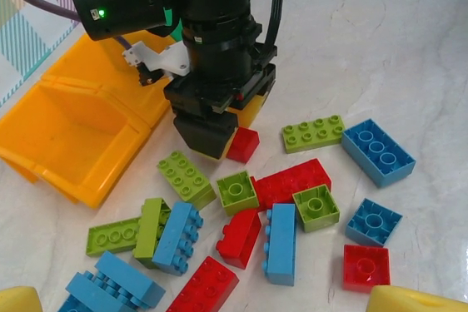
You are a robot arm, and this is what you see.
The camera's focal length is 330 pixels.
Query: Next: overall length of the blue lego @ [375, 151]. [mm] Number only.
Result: 67
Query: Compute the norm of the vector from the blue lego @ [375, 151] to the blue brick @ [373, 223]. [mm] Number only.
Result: 79
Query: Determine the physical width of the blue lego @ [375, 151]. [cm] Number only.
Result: 4
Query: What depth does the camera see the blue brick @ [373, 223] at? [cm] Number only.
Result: 27
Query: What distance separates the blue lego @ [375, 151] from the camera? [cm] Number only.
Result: 31
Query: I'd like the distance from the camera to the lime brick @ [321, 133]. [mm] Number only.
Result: 345
